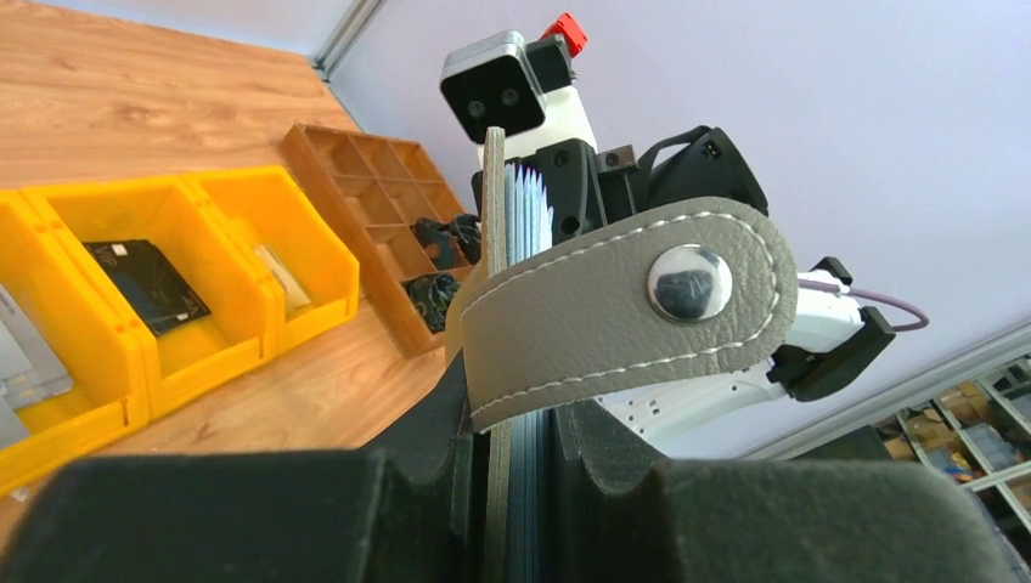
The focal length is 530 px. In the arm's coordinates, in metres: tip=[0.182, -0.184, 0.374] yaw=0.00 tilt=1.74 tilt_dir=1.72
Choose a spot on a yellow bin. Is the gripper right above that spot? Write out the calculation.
Yellow bin: at (187, 242)
Where the gripper would land: below the image
Offset right in the image ~ -0.135 m
Offset up in the image ~ 0.293 m
Image right, in the arm's axes = (cos(yaw), sin(yaw)) = (cos(0.00), sin(0.00)) = (1.000, 0.000)
Image up, in the arm's axes = (-sin(yaw), cos(yaw)) = (0.000, 1.000)
Move = offset right * image right + offset up * image up = -0.135 * (1.000, 0.000) + 0.293 * (0.000, 1.000) = (-0.135, 0.293) m
New position = tip + move = (0.182, -0.184) + (-0.135, 0.293) = (0.047, 0.109) m
Length of the move = sqrt((-0.135)**2 + 0.293**2) = 0.323 m
Lined up (within 0.02 m)? 0.323 >= 0.02, so no
